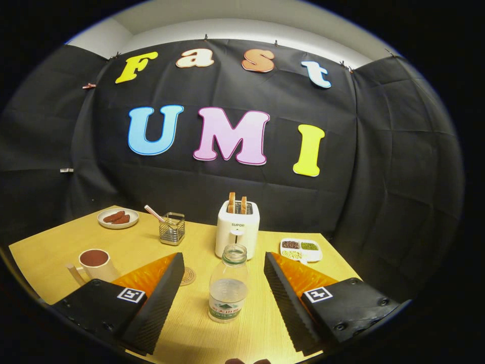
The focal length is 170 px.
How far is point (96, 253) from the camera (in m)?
0.257
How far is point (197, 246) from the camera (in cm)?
54.5
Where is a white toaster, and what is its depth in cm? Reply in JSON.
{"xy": [236, 224], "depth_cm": 45.0}
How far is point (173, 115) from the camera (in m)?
0.752
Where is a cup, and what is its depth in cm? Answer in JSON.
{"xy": [104, 271], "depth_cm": 21.9}
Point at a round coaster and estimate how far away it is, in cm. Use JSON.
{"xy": [189, 274], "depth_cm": 37.7}
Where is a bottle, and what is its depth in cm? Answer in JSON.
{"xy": [228, 283], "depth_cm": 18.9}
